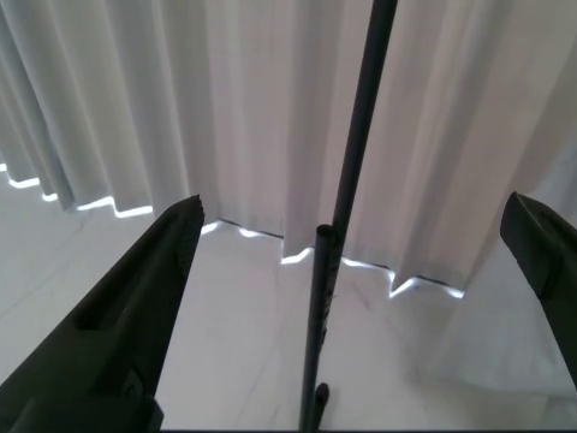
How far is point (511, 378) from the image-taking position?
59.4 centimetres

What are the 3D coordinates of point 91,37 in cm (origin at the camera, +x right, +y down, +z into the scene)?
(-59.5, -54.5, 124.4)

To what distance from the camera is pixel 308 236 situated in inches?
58.89

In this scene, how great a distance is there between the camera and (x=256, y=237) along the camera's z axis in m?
1.59

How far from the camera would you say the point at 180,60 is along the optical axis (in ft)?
3.94

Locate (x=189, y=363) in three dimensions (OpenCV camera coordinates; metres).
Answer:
(-0.284, 0.428, 1.163)

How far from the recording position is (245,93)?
4.009 ft

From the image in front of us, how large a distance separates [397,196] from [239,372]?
72.2 centimetres

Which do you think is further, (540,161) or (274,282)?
(274,282)

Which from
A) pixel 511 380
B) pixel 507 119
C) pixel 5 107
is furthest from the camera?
pixel 5 107

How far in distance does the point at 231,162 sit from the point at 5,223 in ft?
3.06

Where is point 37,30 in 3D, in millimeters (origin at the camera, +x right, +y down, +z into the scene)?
(-772, -576, 1278)

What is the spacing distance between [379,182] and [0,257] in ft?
4.44

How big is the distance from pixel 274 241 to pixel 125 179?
2.026ft

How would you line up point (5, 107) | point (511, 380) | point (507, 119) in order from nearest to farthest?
point (511, 380) → point (507, 119) → point (5, 107)

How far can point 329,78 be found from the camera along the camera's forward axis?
1123 millimetres

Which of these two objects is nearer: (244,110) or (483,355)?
(483,355)

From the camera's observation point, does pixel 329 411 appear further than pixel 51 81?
No

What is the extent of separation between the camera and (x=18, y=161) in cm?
174.3

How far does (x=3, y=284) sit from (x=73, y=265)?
21.0 cm

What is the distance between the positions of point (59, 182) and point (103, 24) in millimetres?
694

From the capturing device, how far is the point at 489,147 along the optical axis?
1036 mm

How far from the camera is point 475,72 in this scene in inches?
36.89
